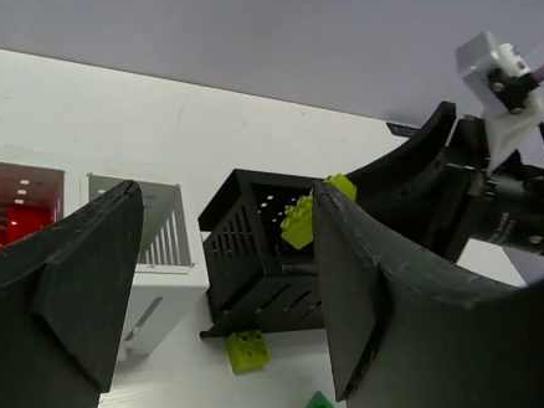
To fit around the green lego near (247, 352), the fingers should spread 37 mm.
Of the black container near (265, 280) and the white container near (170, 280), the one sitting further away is the black container.
